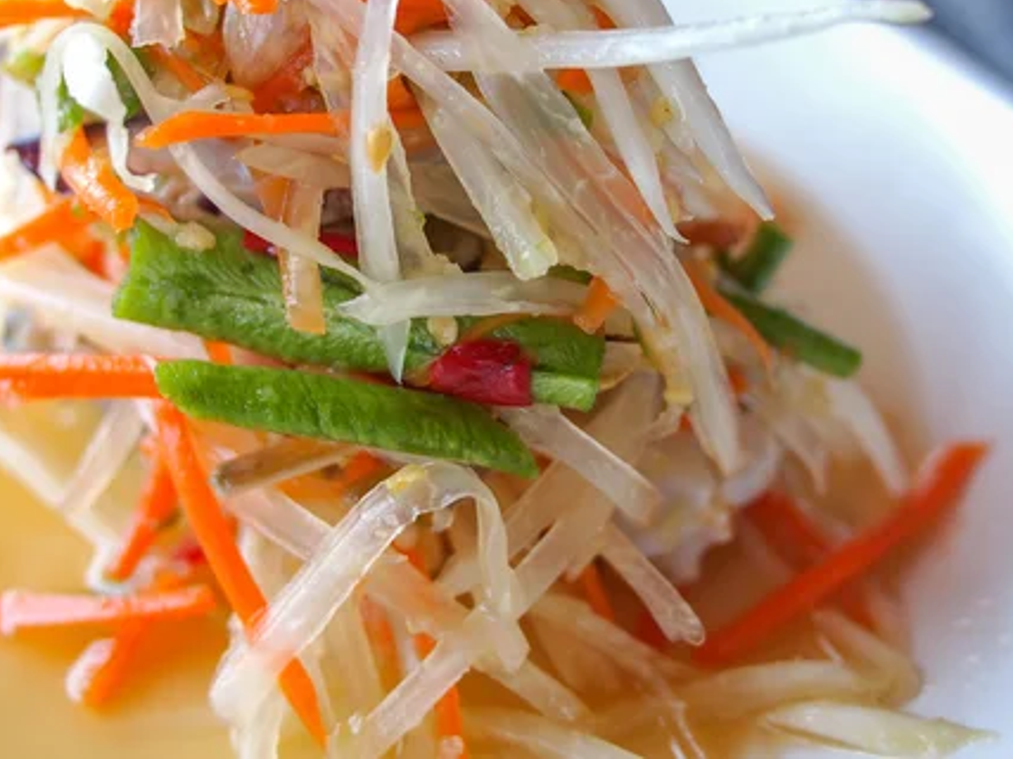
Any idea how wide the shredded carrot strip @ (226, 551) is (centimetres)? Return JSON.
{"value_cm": 0.3}
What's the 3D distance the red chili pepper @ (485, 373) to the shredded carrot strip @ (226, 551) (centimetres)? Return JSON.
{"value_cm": 3.4}
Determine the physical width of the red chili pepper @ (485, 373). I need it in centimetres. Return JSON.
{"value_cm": 0.6}
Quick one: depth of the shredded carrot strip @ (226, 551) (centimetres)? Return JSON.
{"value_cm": 22.4}
